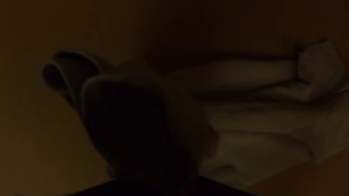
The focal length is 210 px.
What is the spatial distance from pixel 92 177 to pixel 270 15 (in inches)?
14.04

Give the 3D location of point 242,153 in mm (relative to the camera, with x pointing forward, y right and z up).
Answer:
(242, 86, -69)

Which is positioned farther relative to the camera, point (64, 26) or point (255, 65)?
point (255, 65)

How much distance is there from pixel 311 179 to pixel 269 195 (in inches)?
4.99

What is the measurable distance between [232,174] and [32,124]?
253mm

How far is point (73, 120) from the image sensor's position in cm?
21.1

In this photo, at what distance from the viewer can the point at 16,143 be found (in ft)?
0.62

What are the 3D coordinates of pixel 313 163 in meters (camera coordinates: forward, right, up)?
(0.324, 0.277, -0.120)

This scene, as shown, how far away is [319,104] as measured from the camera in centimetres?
28.9

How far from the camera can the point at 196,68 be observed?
254 mm

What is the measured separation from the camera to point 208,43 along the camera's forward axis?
0.855 ft

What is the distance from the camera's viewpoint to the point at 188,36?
0.25 m

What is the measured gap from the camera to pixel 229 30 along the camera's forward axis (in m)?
0.27

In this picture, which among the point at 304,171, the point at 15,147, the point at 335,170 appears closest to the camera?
the point at 15,147

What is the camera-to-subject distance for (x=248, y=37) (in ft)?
0.92

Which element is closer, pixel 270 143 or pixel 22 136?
pixel 22 136

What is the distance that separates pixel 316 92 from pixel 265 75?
0.13m
